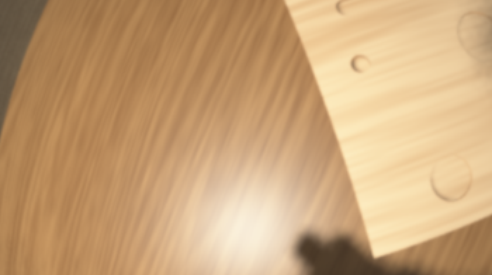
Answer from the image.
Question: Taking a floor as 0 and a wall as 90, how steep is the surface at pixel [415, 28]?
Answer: 0°

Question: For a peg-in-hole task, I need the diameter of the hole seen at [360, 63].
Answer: 1.1 centimeters

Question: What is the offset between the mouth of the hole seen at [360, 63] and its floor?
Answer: 0.6 centimeters

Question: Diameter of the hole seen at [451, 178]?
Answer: 2.5 centimeters

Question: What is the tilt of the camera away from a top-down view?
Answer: 19°

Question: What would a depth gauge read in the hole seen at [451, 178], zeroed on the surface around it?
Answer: 0.3 centimeters

